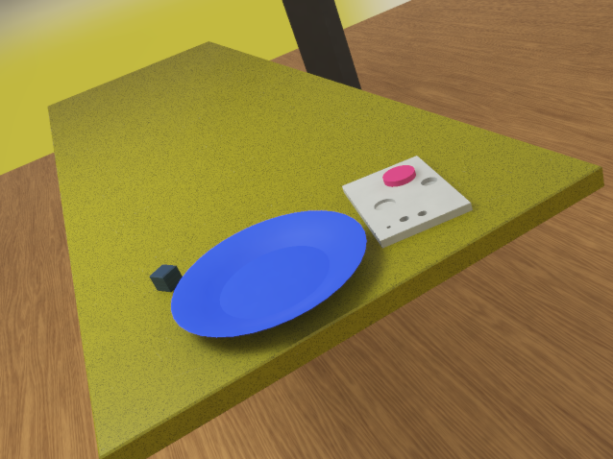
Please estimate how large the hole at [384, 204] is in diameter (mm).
About 28 mm.
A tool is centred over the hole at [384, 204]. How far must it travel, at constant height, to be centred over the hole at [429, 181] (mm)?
About 70 mm.
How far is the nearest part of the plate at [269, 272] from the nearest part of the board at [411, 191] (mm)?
About 18 mm.
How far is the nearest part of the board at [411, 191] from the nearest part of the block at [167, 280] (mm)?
About 242 mm.
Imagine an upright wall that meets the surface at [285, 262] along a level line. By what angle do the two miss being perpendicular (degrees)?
About 0 deg.
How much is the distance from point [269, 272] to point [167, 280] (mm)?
About 137 mm.
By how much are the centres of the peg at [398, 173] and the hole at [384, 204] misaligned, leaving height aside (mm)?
About 67 mm.
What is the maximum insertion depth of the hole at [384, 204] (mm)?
About 5 mm.
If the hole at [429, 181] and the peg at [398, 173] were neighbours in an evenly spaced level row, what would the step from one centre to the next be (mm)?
About 49 mm.
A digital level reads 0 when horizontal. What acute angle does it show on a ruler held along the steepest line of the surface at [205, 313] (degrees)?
About 23 deg.
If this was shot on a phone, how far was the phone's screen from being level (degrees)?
About 63 deg.
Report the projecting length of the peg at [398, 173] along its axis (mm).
About 8 mm.
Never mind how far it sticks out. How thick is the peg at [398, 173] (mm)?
About 45 mm.
